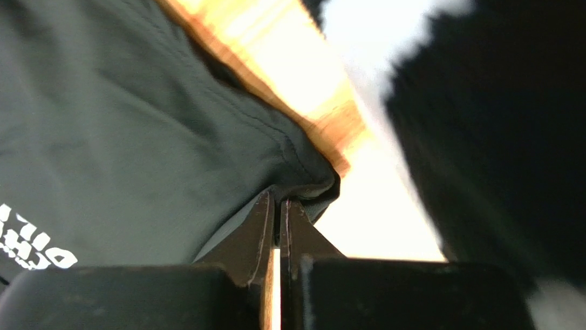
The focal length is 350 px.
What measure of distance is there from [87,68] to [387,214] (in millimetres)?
188

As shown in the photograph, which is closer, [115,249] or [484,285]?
[484,285]

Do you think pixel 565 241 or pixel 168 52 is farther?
pixel 168 52

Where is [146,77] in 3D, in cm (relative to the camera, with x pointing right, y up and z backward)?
(-8.1, 4.8, -18.8)

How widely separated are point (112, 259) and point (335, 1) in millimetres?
267

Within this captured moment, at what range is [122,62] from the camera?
18.7 centimetres

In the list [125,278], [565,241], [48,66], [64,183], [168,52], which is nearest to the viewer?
[125,278]

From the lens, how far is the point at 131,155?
0.219 meters

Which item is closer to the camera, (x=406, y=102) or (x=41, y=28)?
(x=406, y=102)

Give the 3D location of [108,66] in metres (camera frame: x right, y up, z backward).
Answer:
(-0.105, 0.056, -0.191)

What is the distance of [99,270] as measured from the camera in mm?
33

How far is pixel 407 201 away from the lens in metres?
0.173

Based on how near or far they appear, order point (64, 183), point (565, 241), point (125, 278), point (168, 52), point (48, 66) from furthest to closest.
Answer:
point (64, 183), point (48, 66), point (168, 52), point (565, 241), point (125, 278)

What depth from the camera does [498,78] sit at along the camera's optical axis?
0.126 metres

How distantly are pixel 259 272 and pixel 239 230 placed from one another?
0.091 ft

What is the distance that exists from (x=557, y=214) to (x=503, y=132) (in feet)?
0.131

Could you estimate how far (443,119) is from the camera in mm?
143

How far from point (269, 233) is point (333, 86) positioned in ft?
0.269

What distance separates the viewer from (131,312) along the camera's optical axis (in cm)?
3.1

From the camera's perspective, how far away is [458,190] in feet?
0.507

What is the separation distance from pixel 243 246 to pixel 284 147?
0.098 metres

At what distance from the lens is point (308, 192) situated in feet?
0.597

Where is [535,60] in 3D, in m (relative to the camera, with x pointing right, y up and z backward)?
(0.081, 0.035, -0.119)
